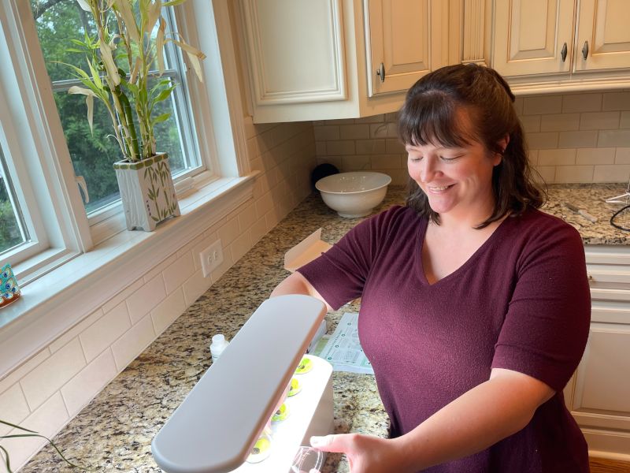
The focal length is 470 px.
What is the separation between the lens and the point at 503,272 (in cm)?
84

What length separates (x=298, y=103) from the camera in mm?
1833

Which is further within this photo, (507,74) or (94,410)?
(507,74)

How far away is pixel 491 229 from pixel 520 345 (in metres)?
0.25

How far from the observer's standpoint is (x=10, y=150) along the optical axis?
1015mm

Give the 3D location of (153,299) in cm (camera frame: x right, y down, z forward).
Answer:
(-44, 17, 128)

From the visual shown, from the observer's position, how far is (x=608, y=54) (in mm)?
1822

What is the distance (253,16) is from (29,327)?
4.44 feet

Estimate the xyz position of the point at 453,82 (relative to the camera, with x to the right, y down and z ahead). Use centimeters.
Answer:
(25, -27, 84)

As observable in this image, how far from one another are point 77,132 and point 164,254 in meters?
0.39

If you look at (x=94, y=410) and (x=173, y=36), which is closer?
(x=94, y=410)

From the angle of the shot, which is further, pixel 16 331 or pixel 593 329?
pixel 593 329

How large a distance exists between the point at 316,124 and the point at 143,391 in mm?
1763

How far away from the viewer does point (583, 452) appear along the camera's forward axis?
94 cm

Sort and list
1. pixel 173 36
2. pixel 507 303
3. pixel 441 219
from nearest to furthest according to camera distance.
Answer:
pixel 507 303 → pixel 441 219 → pixel 173 36

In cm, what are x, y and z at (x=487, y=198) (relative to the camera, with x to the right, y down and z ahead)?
(34, -7, 91)

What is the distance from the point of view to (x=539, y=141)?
231 cm

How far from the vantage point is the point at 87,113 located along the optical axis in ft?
3.96

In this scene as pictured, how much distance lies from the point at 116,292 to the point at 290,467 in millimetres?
629

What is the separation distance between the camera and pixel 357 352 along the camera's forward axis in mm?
1190

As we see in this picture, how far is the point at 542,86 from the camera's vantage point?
1.95m

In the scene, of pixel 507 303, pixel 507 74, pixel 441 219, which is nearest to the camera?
pixel 507 303

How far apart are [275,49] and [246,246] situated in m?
0.76
